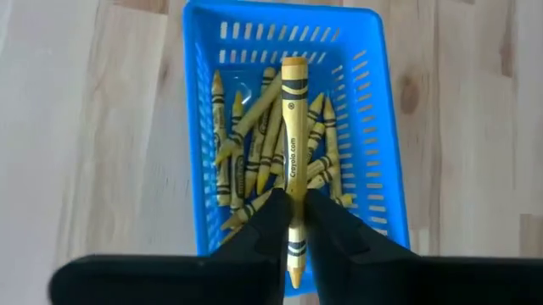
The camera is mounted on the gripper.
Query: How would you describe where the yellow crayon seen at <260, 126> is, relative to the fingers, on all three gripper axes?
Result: Left: 1.9 centimetres, then up: 0.9 centimetres, then forward: 8.6 centimetres
